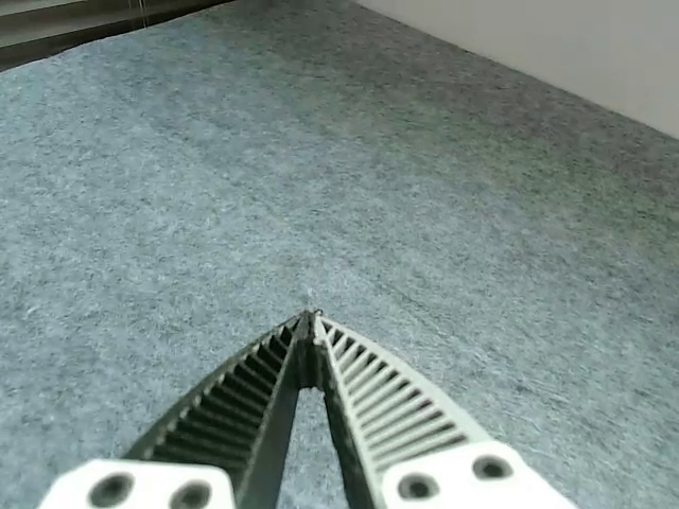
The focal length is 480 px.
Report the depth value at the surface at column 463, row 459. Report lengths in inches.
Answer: 3.0 inches
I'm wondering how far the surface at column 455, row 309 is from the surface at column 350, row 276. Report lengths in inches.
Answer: 2.3 inches
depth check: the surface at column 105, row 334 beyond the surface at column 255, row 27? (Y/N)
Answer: N
